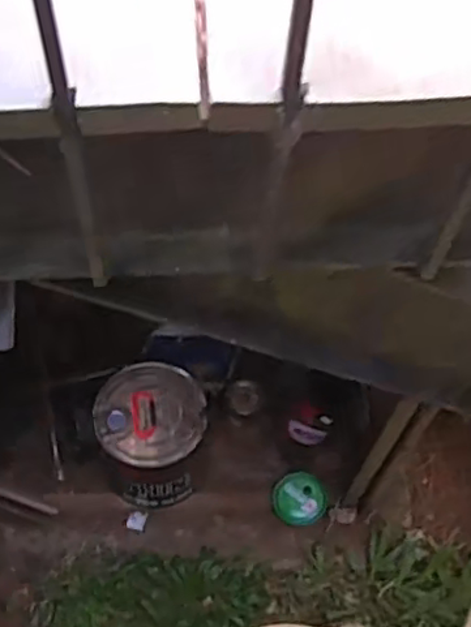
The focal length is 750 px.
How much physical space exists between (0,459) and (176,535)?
338mm

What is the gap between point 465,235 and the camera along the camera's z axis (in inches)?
21.17

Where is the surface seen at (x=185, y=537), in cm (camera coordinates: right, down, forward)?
(-8.7, 40.0, 129.8)

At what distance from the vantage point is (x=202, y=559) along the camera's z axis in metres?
1.276

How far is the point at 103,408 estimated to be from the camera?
117.9 centimetres

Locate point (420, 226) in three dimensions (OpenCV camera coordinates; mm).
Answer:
(128, -58, 561)

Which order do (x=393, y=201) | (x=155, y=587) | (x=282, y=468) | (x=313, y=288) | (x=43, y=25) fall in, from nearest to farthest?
(x=43, y=25) < (x=393, y=201) < (x=313, y=288) < (x=155, y=587) < (x=282, y=468)

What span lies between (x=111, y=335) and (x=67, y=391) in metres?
0.139

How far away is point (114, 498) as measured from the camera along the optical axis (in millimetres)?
1317

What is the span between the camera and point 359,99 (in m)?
0.431

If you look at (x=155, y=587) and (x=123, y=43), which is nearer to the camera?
(x=123, y=43)

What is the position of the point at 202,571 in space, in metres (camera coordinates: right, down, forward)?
(-0.055, 0.450, 1.264)

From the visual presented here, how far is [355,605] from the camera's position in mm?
1236

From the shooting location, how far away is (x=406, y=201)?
55.5cm

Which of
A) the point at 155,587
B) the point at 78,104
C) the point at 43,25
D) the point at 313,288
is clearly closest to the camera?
the point at 43,25

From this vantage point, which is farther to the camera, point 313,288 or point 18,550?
point 18,550

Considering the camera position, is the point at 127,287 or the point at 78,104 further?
the point at 127,287

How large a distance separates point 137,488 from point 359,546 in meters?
0.401

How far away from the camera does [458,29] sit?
1.502 feet

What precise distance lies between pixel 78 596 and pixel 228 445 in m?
0.380

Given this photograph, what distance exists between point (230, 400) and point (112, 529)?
0.314m

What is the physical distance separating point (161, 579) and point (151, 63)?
100.9cm

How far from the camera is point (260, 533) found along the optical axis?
131.8 centimetres
